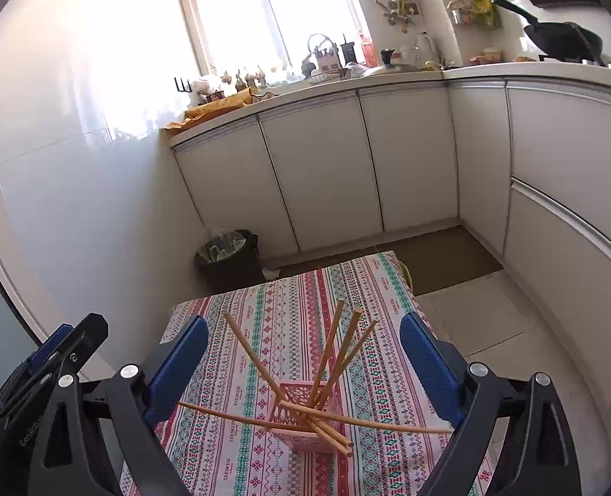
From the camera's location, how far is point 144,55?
0.724 metres

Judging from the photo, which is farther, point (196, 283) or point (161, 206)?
point (196, 283)

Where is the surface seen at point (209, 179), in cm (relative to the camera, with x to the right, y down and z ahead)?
(-41.2, -29.5, 103.1)

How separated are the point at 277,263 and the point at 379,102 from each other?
86.7cm

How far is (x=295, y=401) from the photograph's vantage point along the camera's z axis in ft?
0.955

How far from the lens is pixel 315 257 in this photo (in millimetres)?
1234

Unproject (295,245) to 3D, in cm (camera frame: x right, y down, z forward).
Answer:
(-4.8, -1.2, 119.8)

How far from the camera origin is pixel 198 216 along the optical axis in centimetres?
110.8

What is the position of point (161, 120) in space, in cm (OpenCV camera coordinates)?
(-62.2, -55.1, 88.7)

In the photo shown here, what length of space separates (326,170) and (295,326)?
704 millimetres

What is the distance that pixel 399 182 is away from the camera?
3.402ft

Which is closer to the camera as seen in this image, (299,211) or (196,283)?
(196,283)

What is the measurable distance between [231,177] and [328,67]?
86.8 centimetres

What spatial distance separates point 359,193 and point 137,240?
2.863 feet

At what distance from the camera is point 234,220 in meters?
1.129

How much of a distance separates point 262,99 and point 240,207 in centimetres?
49.1

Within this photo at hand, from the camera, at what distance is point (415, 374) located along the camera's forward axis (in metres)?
0.345

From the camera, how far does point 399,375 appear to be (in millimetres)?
357

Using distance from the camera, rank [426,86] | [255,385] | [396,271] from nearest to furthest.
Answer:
1. [255,385]
2. [396,271]
3. [426,86]

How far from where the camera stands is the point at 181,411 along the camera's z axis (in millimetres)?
373

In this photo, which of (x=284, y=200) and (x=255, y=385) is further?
(x=284, y=200)

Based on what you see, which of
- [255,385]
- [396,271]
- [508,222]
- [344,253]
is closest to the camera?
[255,385]

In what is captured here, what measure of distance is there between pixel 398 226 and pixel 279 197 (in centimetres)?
56.1
